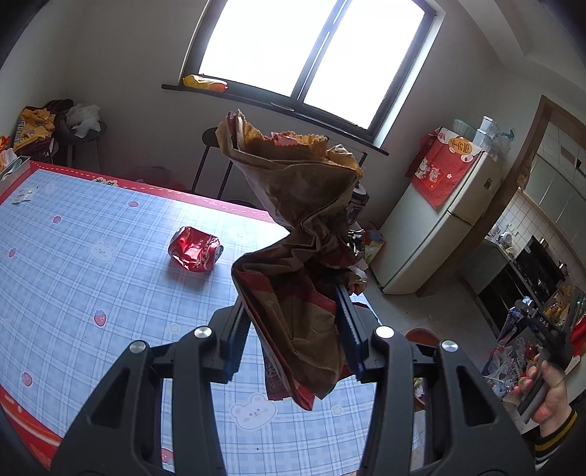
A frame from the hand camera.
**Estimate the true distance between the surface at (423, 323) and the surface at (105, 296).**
2110 mm.

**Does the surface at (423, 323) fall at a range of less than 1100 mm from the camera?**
No.

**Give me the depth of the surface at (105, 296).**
276 mm.

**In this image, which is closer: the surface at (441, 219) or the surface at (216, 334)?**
The surface at (216, 334).

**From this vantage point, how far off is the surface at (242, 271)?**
95 mm.

